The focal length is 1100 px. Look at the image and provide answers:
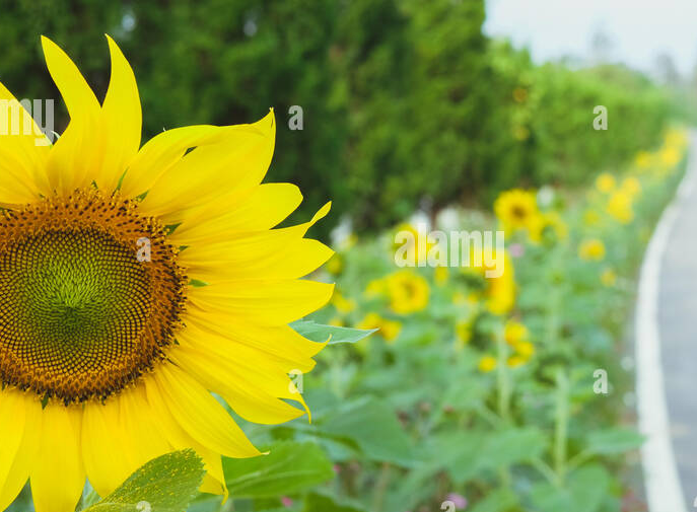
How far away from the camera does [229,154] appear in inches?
30.9

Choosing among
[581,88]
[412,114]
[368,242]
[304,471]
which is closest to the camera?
[304,471]

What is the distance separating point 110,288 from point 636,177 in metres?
23.4

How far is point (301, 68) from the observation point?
771cm

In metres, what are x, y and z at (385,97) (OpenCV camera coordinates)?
(0.36, -1.53, 10.76)

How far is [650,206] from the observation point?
21.0 meters

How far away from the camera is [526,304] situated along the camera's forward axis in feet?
21.4

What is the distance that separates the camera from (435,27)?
13520 millimetres

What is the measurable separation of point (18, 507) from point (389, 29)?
407 inches

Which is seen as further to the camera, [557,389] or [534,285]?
[534,285]

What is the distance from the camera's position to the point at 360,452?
171 cm

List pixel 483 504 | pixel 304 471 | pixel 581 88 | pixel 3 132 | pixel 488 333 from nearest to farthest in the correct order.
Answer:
pixel 3 132 → pixel 304 471 → pixel 483 504 → pixel 488 333 → pixel 581 88

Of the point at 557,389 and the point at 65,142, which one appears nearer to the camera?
the point at 65,142

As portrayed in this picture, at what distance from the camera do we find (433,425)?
14.4 ft

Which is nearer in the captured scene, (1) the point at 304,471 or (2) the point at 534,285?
(1) the point at 304,471

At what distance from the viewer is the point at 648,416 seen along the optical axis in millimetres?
7863

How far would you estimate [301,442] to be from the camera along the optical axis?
45.9 inches

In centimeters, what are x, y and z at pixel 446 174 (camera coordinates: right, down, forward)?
(115, -95, 1286)

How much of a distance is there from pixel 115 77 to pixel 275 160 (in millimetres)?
6654

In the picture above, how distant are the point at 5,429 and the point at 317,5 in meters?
7.29

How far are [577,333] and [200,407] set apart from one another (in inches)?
234

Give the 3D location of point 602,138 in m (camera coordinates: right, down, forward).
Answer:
(5.64, -2.63, 24.23)

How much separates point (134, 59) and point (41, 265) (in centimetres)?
604
